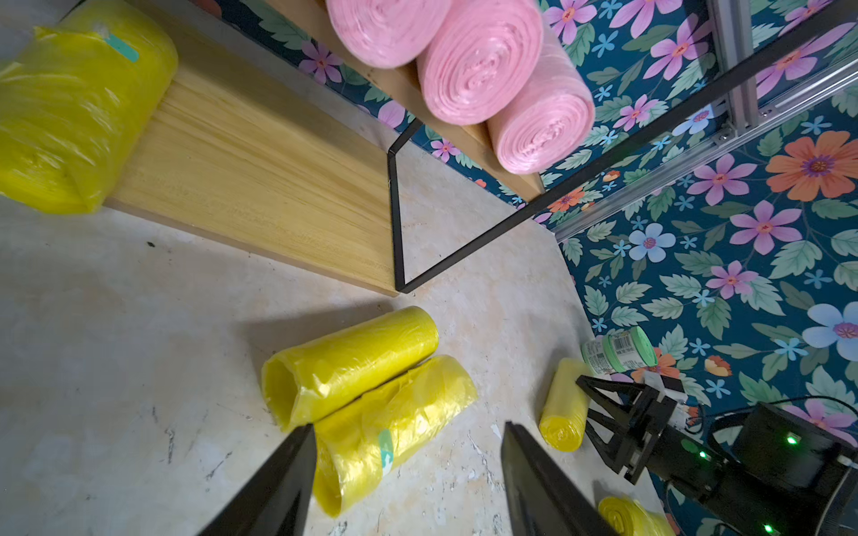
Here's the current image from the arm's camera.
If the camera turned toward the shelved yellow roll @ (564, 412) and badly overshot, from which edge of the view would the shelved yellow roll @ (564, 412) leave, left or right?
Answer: left
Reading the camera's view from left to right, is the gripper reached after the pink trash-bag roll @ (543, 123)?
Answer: no
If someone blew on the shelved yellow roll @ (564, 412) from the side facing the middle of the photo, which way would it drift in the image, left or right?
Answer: right
